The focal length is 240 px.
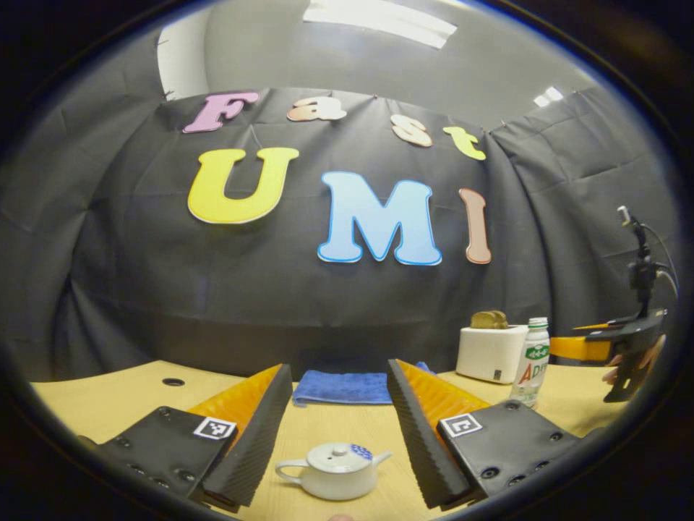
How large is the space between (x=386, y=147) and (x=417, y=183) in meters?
0.221

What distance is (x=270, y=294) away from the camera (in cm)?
56.7

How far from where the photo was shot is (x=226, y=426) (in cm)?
5.5

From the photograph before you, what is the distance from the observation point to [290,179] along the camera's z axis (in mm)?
676

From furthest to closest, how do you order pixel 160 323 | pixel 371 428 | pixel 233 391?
pixel 160 323
pixel 371 428
pixel 233 391

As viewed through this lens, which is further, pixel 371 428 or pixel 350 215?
pixel 350 215

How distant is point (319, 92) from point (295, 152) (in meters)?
0.594

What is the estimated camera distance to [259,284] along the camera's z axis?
0.569 metres

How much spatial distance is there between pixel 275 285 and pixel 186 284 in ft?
0.864

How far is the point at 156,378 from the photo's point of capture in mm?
355

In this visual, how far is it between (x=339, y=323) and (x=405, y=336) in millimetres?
196

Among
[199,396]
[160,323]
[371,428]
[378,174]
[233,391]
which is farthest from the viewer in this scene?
[378,174]

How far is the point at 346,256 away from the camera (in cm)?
62.5

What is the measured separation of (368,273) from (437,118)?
108.6cm

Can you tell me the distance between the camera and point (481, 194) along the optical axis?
0.825 metres

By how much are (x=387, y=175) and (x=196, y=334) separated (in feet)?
2.711

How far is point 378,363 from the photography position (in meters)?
0.581

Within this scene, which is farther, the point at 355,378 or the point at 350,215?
the point at 350,215

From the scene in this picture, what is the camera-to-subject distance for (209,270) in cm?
55.1

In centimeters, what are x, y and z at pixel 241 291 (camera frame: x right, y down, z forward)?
(-27.5, 9.3, 55.5)

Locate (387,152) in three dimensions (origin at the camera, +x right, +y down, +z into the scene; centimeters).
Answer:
(15.8, -46.9, 78.7)

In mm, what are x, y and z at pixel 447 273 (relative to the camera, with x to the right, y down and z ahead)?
(317, 43, 675)

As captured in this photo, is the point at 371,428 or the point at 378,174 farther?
the point at 378,174
